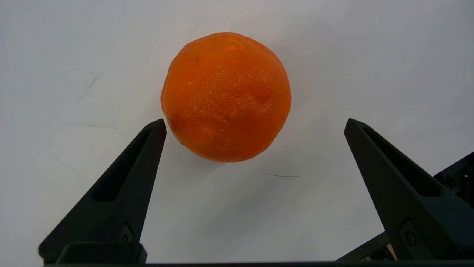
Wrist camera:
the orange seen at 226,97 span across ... 7 centimeters.
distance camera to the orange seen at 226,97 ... 11 centimeters.
